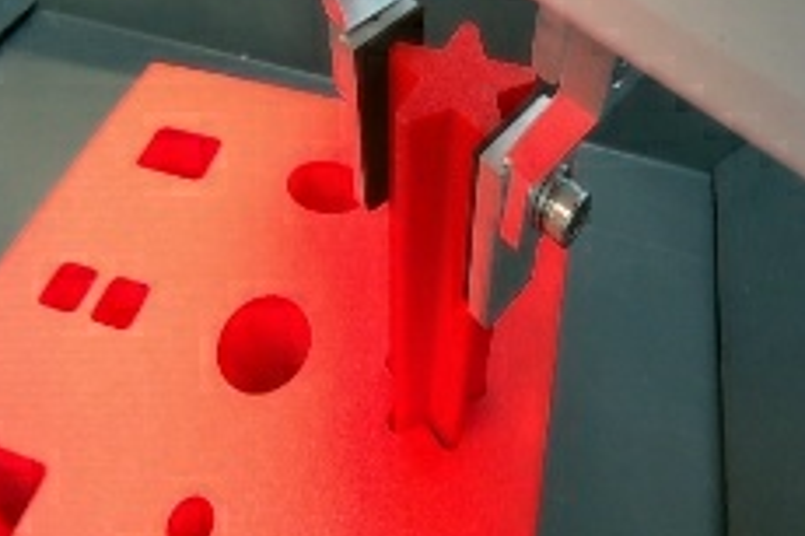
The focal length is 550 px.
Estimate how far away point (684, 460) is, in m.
0.243
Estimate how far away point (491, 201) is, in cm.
11.5
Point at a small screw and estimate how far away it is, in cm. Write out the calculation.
Position in the image: (558, 208)
Edge pixels: (542, 187), (581, 226)
Apparent size = √((581 - 542)² + (226 - 187)²) = 55 px
Real size ≈ 1.1 cm
Distance from the camera = focal length · real size / apparent size = 550 · 1.1 / 55 = 11.0 cm
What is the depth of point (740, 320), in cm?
26.5
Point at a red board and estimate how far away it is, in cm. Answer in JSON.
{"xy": [194, 492], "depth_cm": 18.2}
